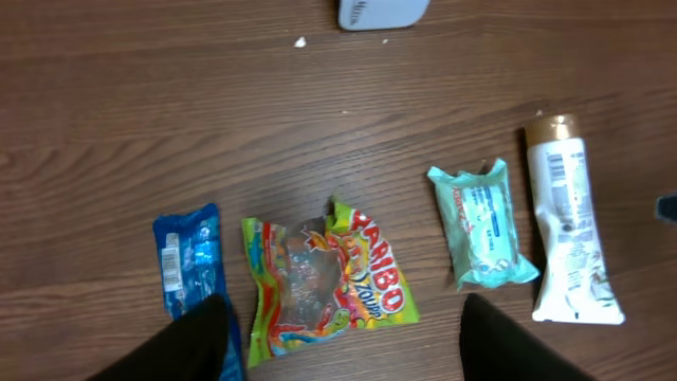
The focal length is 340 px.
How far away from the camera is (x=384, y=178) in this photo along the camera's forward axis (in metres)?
0.35

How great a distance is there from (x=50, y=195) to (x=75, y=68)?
4.79 inches

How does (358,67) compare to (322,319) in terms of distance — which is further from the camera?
(358,67)

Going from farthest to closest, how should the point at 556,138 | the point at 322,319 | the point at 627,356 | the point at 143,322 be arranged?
1. the point at 627,356
2. the point at 556,138
3. the point at 143,322
4. the point at 322,319

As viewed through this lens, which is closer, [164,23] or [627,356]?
[164,23]

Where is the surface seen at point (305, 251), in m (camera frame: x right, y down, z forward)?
(-0.028, 0.048, 0.275)

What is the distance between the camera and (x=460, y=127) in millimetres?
365

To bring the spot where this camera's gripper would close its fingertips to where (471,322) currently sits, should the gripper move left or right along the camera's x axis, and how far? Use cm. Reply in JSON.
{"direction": "right", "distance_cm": 3.2}

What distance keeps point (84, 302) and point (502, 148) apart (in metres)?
0.43

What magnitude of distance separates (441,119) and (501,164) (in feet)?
0.25

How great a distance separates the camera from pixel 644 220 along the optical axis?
1.254 ft

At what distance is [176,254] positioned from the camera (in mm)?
289

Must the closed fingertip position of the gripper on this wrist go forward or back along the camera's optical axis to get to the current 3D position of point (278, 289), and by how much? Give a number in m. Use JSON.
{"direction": "forward", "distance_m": 0.187}

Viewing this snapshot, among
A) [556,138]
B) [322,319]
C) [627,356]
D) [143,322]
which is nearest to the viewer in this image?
[322,319]

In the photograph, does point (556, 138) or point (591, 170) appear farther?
point (591, 170)

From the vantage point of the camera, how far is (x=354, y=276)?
0.994ft

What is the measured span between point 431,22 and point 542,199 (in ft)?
0.72

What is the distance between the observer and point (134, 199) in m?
0.32

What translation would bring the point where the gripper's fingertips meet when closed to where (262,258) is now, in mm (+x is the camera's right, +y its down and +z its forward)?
(-63, 22, 190)

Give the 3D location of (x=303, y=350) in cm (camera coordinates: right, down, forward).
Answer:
(-3.5, 15.0, 32.3)

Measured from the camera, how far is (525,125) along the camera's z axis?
0.38m

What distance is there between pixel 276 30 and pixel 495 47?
24.0 cm

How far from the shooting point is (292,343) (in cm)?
28.9

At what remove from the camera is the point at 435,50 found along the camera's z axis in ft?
1.22

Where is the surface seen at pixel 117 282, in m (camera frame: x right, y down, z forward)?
(-0.202, 0.082, 0.309)

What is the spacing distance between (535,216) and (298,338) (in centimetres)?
27.4

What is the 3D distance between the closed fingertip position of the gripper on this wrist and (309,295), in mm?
189
